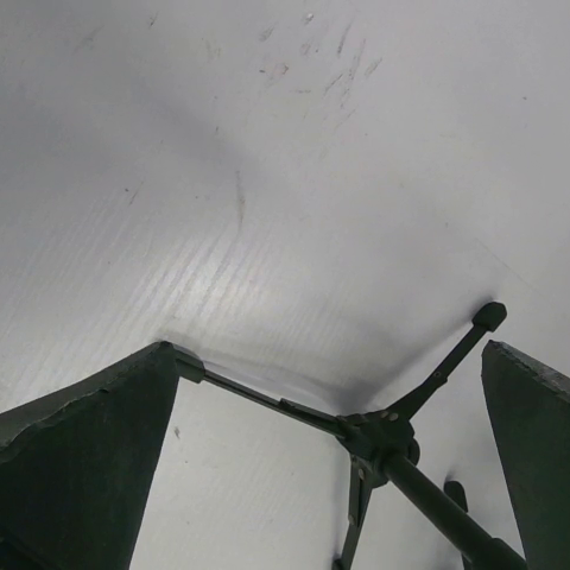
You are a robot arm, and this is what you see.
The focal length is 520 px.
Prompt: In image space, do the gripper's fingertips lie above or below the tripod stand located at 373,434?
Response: The gripper's fingertips appear above the tripod stand located at 373,434 in the picture.

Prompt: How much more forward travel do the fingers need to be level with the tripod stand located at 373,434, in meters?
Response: Depth-wise, along the approach, the tripod stand located at 373,434 lies in front of the fingers by 0.039m.

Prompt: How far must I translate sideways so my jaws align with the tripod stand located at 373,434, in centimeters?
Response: The lateral shift required before the jaws line up with the tripod stand located at 373,434 is 2.1cm right.

